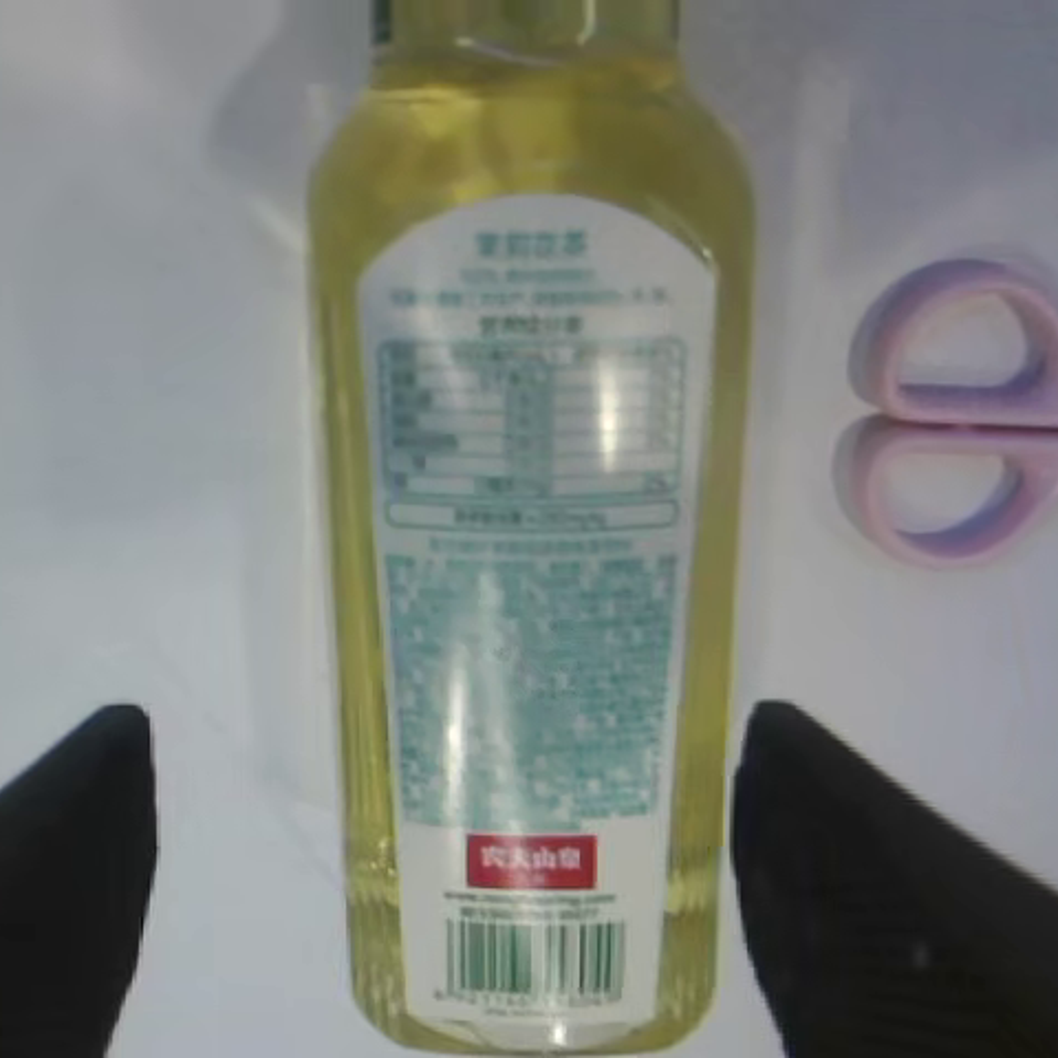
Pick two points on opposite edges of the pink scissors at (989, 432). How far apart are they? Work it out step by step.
True size ≈ 5.4 cm
Endpoints: (989, 263), (989, 558)
Apparent size = 558 - 263 = 295 px
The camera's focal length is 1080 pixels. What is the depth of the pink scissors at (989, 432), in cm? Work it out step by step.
Distance = focal length * true size / apparent size = 1080 * 5.4 / 295 = 19.8 cm
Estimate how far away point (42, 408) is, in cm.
19.9
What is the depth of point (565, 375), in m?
0.132
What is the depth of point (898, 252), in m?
0.188
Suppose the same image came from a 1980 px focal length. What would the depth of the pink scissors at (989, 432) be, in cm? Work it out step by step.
Distance = focal length * true size / apparent size = 1980 * 5.4 / 295 = 36.2 cm
